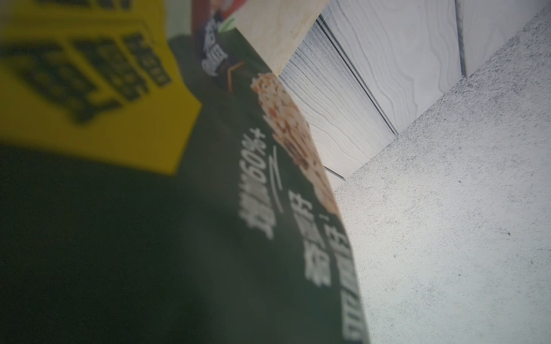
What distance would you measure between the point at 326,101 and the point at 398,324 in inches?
20.17

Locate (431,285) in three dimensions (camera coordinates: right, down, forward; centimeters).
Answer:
(34.0, 20.9, 41.3)

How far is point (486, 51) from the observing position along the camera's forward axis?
31.2cm

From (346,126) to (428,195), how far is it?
0.209 meters

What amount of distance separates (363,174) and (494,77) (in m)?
0.248

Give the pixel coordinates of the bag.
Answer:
[208,208]

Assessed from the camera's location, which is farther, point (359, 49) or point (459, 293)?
point (459, 293)

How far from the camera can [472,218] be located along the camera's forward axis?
36.0cm

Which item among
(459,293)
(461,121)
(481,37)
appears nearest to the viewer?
(481,37)

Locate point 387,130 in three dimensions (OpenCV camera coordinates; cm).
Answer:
(23.9, -9.6, 40.1)

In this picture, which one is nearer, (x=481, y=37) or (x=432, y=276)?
(x=481, y=37)

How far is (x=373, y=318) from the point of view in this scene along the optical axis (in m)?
0.489

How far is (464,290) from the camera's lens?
1.264ft

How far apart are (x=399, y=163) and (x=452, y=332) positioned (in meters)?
0.352

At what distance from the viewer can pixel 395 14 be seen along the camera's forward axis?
31.2 cm

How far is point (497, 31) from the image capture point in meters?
0.296

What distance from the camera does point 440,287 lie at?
40.4 centimetres

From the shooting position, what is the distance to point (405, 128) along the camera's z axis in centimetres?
39.4
